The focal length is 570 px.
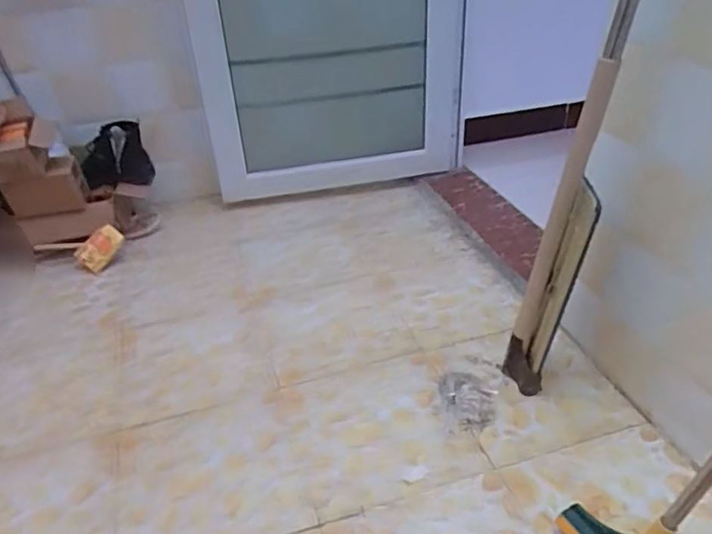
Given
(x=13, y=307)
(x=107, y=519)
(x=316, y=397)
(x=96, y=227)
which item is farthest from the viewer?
(x=96, y=227)

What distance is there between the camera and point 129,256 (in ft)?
4.586

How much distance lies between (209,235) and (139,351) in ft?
1.373

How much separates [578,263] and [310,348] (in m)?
0.553

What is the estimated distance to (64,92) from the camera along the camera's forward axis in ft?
4.503

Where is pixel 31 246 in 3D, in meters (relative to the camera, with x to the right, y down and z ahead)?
(-0.781, -0.048, 1.367)

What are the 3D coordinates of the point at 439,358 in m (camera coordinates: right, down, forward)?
(0.164, 0.179, 1.115)

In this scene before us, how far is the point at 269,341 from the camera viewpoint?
1.178 m

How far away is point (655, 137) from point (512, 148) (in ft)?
4.106

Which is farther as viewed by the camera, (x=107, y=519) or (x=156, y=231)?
(x=156, y=231)

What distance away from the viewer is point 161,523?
0.844 metres

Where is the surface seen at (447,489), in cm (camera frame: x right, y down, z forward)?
(14.6, 35.5, 90.6)

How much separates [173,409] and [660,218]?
88.2cm

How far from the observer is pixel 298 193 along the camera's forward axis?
166.7 centimetres

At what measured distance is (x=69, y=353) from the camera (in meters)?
1.164

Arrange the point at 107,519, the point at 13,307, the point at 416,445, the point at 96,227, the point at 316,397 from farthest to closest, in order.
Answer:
the point at 96,227 → the point at 13,307 → the point at 316,397 → the point at 416,445 → the point at 107,519

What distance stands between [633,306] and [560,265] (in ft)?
0.521

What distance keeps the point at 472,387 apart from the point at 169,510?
553 mm

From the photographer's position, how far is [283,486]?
35.97 inches

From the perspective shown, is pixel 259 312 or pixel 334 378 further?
pixel 259 312

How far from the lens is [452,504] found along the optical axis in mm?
883

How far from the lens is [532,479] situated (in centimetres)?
90.1

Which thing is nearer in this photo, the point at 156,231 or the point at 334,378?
the point at 334,378
